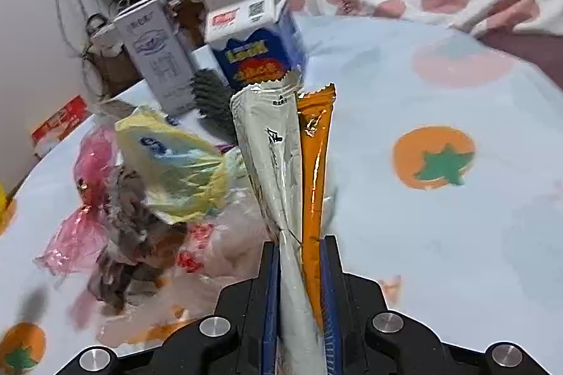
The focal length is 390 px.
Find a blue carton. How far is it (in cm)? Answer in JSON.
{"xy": [254, 42], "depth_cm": 35.2}
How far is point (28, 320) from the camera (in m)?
0.253
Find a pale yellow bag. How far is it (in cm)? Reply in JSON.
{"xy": [166, 162], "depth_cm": 22.7}
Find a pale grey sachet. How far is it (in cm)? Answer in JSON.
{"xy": [292, 277], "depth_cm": 10.4}
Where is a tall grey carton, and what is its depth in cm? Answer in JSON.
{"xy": [159, 61], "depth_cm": 38.9}
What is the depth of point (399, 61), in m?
0.333
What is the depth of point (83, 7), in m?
1.832
